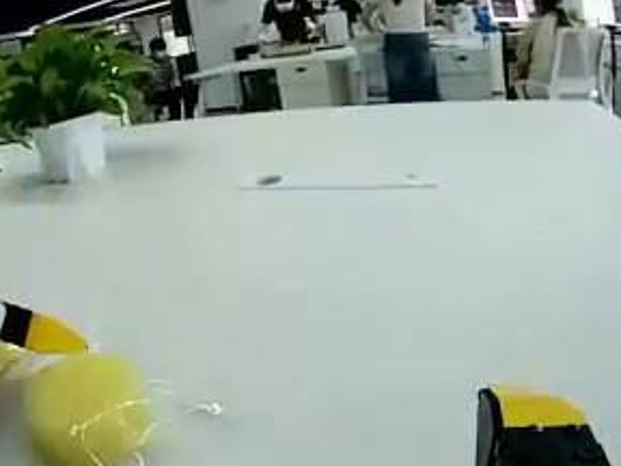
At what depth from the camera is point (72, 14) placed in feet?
16.064

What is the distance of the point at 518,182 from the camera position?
0.611 m

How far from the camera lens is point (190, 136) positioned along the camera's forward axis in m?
1.144

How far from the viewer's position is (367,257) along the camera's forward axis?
0.451m

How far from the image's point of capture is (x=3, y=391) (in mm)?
276

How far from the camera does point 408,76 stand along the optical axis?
8.688ft

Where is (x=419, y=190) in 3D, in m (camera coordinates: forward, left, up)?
(0.621, -0.153, 0.056)

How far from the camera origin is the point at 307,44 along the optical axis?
3.905 m

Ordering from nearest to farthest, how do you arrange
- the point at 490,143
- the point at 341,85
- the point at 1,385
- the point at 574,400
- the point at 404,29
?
1. the point at 574,400
2. the point at 1,385
3. the point at 490,143
4. the point at 404,29
5. the point at 341,85

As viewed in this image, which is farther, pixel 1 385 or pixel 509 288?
pixel 509 288

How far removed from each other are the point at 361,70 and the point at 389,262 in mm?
3072

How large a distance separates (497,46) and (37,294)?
3.334 meters

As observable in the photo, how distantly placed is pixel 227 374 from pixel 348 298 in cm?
12.7

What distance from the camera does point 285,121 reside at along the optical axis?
1160mm

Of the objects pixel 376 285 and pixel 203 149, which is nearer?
pixel 376 285

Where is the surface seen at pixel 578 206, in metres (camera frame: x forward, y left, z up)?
(0.508, -0.347, 0.026)

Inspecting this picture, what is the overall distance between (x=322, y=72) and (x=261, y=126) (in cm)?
227.7

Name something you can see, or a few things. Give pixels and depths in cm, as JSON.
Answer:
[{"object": "large white table", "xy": [421, 272], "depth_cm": 41.4}, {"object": "potted plant", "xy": [59, 96], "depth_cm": 74.7}, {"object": "round yellow block", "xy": [85, 413], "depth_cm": 21.5}]
